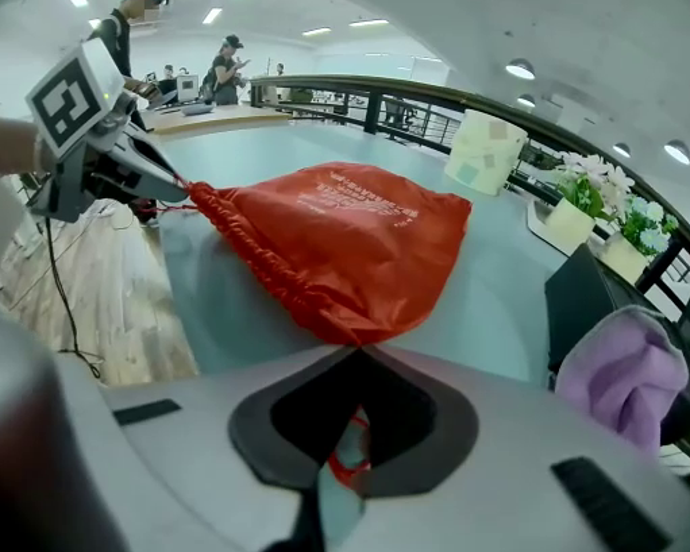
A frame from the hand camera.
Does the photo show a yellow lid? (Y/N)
N
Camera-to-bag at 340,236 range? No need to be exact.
0.17m
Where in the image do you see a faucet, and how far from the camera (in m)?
I don't see any faucet in this image.
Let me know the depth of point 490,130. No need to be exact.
0.32m
